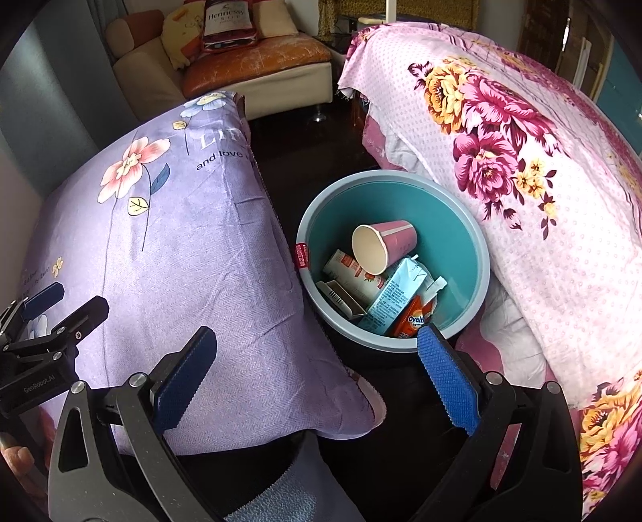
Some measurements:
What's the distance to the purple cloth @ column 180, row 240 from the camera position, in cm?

Estimated at 22.7cm.

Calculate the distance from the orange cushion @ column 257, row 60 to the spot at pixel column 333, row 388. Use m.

Best guess: 1.086m.

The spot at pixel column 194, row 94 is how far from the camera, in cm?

73.8cm from the camera.

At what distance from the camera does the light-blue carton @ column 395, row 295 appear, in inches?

It's roughly 12.2in from the lens.

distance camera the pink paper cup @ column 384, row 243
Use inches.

The depth is 12.5in.

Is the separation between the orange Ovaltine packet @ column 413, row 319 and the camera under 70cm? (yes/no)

Yes.

